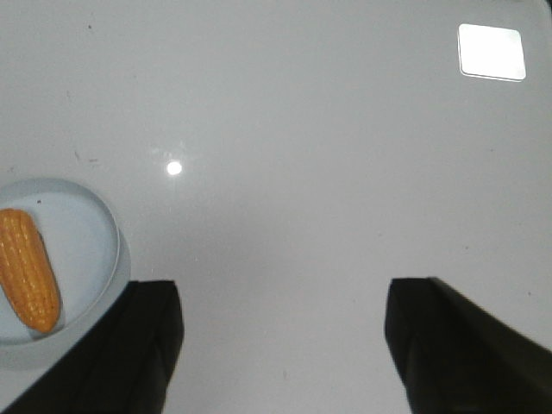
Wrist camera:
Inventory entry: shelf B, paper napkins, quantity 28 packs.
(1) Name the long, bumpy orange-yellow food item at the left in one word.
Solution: Corn
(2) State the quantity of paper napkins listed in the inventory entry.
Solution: 28 packs
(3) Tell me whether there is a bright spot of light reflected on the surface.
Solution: Yes, a bright spot of light is reflected on the surface.
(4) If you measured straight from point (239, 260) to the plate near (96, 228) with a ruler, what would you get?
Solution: They're about 16.1 cm apart.
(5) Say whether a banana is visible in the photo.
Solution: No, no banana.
